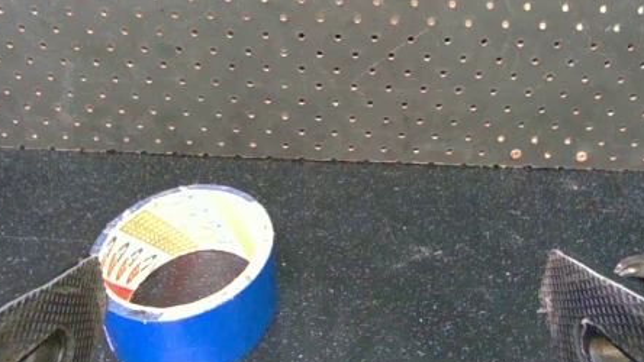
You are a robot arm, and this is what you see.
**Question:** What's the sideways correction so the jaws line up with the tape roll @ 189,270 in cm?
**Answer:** Left 8.3 centimetres

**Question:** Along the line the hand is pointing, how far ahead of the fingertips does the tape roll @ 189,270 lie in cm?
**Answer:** Approximately 13.1 centimetres

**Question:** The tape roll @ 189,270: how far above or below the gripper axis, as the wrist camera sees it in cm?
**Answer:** Down 14.3 centimetres

